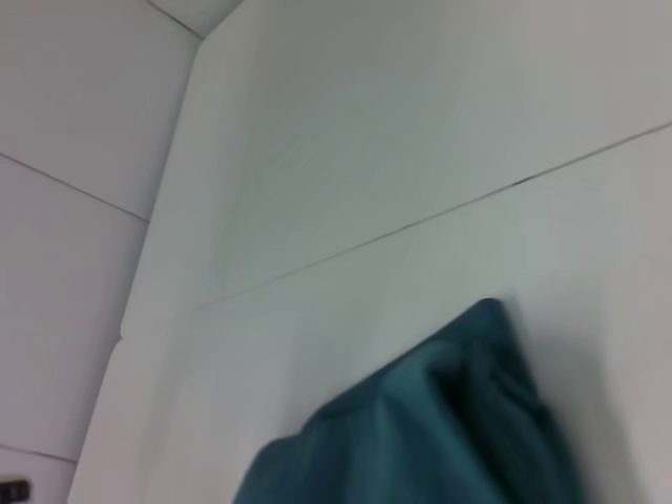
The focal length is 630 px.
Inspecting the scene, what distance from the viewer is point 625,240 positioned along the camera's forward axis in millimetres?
375

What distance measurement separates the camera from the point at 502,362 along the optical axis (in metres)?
0.391

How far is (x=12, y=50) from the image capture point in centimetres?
94.0

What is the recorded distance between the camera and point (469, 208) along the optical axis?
484 millimetres

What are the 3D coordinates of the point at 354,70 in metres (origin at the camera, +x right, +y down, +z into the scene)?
(0.013, -0.202, 0.705)

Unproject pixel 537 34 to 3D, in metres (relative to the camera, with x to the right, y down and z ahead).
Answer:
(0.152, -0.172, 0.503)

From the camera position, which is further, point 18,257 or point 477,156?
point 18,257

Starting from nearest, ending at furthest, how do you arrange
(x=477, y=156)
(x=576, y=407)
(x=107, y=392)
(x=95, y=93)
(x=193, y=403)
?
(x=576, y=407)
(x=477, y=156)
(x=193, y=403)
(x=107, y=392)
(x=95, y=93)

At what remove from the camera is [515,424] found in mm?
358

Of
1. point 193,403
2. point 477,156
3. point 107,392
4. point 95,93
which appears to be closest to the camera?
point 477,156

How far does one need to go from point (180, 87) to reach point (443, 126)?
712 mm

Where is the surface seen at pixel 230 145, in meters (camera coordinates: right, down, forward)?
(-0.157, -0.152, 0.894)

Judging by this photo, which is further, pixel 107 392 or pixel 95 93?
pixel 95 93

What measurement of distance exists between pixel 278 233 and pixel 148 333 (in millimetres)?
285

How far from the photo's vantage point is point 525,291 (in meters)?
0.415

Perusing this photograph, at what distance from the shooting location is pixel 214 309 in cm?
74.0

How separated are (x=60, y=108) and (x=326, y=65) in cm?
45.9

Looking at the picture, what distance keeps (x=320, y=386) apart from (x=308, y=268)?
13.1cm

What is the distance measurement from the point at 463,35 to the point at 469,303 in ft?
0.876

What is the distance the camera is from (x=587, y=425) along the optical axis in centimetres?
35.0

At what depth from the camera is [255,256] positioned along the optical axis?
2.337ft

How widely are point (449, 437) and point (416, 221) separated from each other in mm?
215
